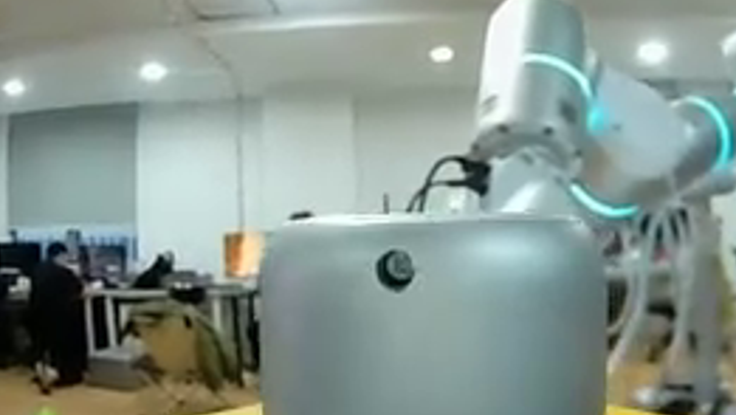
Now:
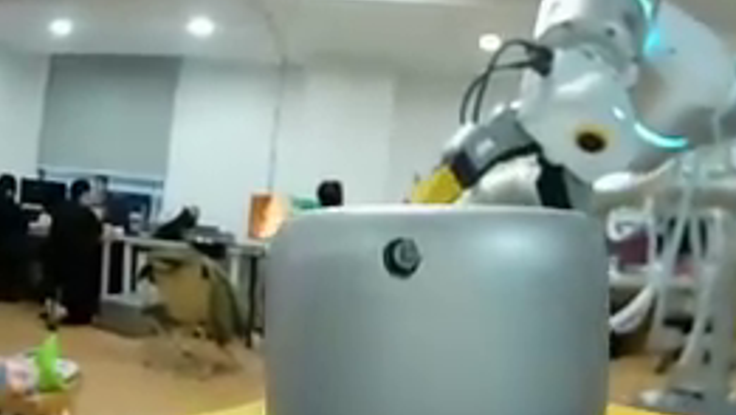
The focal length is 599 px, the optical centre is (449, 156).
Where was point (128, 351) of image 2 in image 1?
[123, 406]
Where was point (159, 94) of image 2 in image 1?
[120, 142]
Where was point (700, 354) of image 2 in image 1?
[687, 345]
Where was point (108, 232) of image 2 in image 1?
[88, 288]
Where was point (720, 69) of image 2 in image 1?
[668, 129]
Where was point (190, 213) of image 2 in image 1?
[165, 259]
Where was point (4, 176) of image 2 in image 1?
out of view
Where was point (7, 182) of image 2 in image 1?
out of view
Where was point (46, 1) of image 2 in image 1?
out of view
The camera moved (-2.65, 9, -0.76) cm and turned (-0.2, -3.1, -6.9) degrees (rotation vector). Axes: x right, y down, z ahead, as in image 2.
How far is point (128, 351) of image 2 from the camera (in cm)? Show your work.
In image 1: (123, 406)
Lens distortion: too large to triangulate
Depth ≈ 343.5 cm
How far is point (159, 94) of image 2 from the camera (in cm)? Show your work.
In image 1: (120, 142)
Lens distortion: too large to triangulate
Depth ≈ 492.0 cm
